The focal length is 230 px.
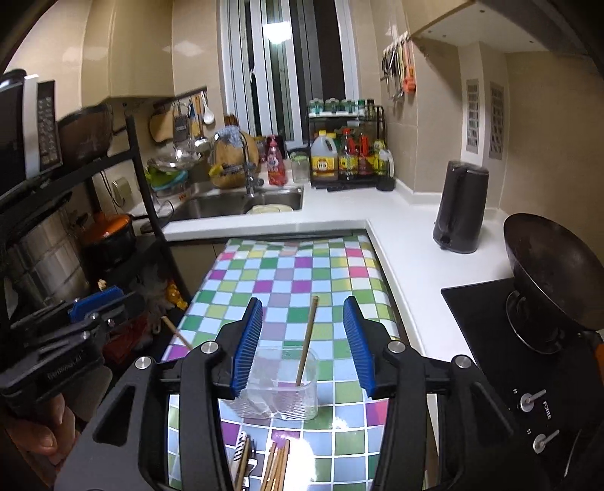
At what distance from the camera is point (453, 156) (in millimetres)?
732

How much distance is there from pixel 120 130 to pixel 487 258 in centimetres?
129.3

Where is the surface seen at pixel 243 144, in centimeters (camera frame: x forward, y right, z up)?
(100.9, -27.9, 49.5)

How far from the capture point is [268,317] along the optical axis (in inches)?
19.78

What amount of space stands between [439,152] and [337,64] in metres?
0.792

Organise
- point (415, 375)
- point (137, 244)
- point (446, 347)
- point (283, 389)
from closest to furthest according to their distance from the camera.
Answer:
point (415, 375) < point (283, 389) < point (446, 347) < point (137, 244)

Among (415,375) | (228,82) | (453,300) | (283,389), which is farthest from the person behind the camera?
(228,82)

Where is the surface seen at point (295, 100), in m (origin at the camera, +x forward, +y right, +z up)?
(1.142, -0.038, 0.844)

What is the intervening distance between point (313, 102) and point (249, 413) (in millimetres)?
1176

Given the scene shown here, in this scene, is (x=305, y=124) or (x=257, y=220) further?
(x=305, y=124)

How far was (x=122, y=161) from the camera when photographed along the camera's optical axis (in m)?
0.566

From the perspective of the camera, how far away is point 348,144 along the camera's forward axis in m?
1.032

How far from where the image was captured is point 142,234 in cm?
84.8

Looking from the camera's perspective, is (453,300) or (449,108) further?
(449,108)

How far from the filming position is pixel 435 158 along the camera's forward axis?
746 millimetres

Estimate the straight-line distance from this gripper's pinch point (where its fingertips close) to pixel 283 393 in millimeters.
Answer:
165

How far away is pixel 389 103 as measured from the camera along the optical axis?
897 millimetres

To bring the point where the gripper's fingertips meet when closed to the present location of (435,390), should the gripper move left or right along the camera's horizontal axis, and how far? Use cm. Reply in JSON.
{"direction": "right", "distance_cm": 4.6}

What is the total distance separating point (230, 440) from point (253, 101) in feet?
4.896

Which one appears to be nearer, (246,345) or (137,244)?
(246,345)

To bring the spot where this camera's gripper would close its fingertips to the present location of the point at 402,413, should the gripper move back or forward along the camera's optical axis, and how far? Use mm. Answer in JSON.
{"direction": "back", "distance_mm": 81}

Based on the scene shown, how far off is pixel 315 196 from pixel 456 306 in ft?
2.515

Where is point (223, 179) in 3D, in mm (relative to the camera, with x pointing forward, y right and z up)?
(1190, -429, 372)

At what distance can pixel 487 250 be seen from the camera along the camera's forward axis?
1.798 ft

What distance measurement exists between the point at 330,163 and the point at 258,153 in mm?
411

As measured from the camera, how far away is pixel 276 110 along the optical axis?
3.885ft

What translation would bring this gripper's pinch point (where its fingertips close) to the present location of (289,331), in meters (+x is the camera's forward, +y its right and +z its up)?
(0.335, -0.026, -0.140)
